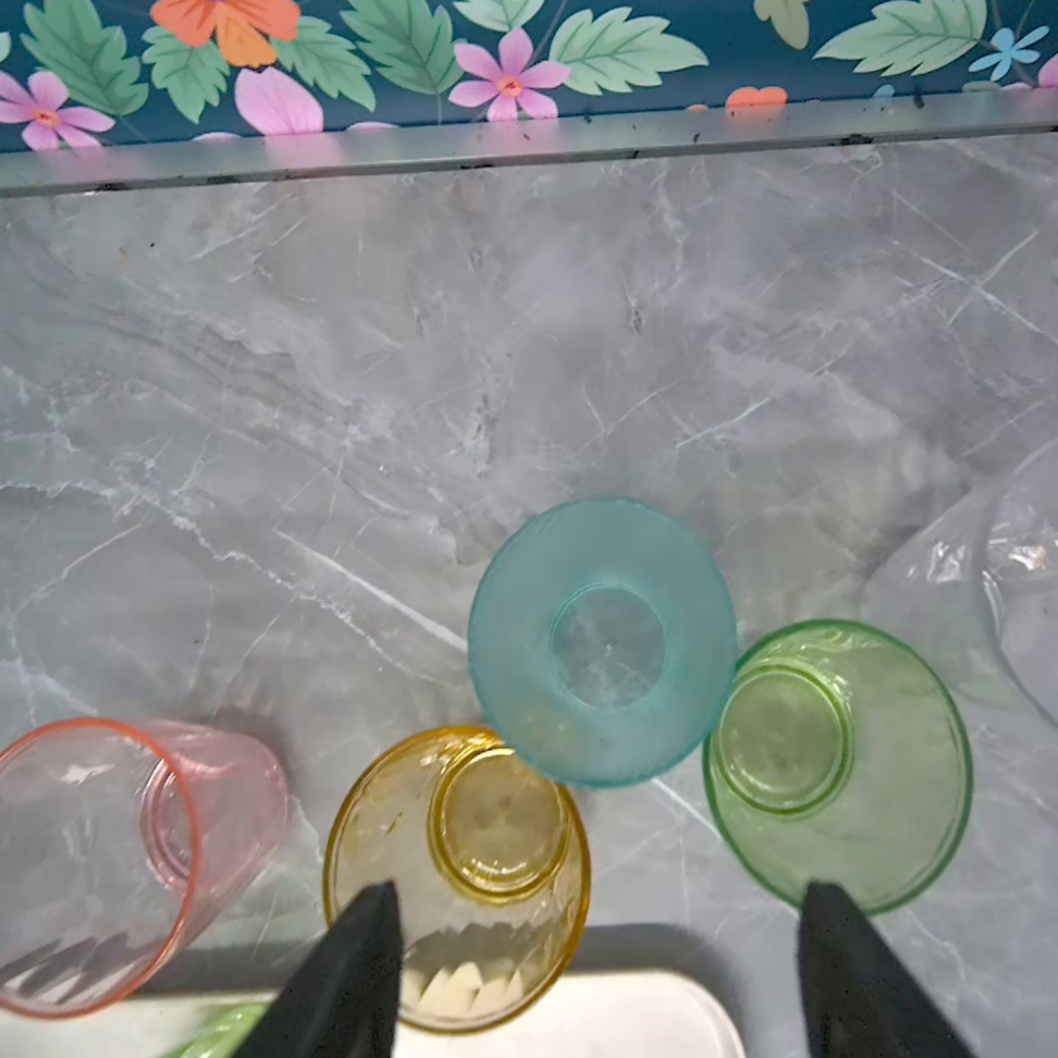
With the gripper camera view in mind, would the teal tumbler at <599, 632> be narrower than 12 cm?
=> Yep
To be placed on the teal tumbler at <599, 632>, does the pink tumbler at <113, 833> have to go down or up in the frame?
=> up
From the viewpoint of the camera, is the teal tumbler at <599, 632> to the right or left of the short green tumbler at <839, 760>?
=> left
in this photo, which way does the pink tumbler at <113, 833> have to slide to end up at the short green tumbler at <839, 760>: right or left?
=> right
